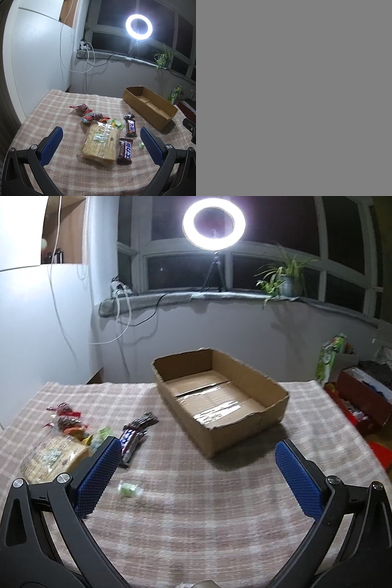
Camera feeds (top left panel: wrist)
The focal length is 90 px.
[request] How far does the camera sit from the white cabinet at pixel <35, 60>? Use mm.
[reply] approx. 283mm
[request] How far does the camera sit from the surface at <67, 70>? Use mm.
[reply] approx. 687mm
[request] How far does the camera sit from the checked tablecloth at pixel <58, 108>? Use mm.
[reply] approx. 334mm
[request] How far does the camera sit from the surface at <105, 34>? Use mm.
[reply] approx. 1242mm
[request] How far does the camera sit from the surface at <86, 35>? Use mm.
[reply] approx. 1188mm
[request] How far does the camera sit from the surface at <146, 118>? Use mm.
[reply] approx. 335mm
